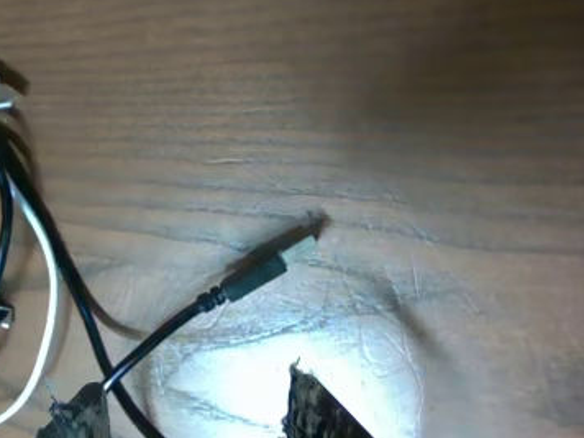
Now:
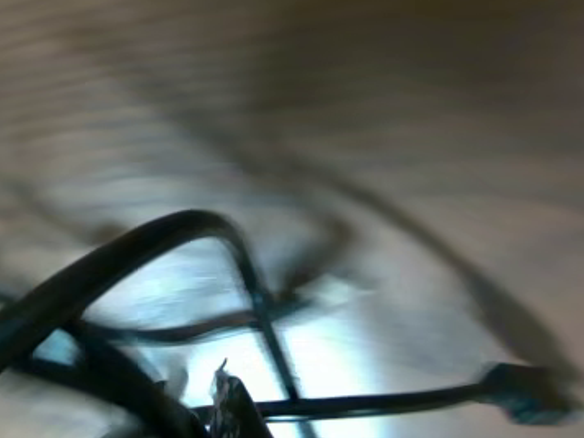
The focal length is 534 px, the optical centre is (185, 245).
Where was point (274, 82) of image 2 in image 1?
[475, 134]
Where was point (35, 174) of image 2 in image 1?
[225, 179]
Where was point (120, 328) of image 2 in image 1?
hidden
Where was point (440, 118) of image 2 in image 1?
out of view
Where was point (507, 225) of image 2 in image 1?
out of view
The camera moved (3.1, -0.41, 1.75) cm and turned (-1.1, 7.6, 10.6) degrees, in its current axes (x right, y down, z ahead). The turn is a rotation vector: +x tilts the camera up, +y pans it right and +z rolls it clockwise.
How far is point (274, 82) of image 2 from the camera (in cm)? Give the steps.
Match in image 1: (475, 134)
Lens distortion: small
With the camera's turn undone = (475, 134) rotated by (1.1, -7.6, -10.6) degrees = (366, 87)
Parallax in x = 366 - 274 = 92 px
Pixels from centre = 366 - 185 = 181 px
Depth = (focal length * move right - pixels from centre * move ahead) / parallax = (534 * 3.1 - 181 * 1.75) / 92 = (1655.4 - 316.75) / 92 = 1338.65 / 92 = 14.6 cm
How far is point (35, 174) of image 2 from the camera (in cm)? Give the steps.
Match in image 1: (225, 179)
Lens distortion: small
With the camera's turn undone = (225, 179) rotated by (1.1, -7.6, -10.6) degrees = (141, 169)
Parallax in x = 141 - 35 = 106 px
Pixels from centre = 141 - 185 = -44 px
Depth = (focal length * move right - pixels from centre * move ahead) / parallax = (534 * 3.1 - (-44) * 1.75) / 106 = (1655.4 - (-77)) / 106 = 1732.4 / 106 = 16.3 cm
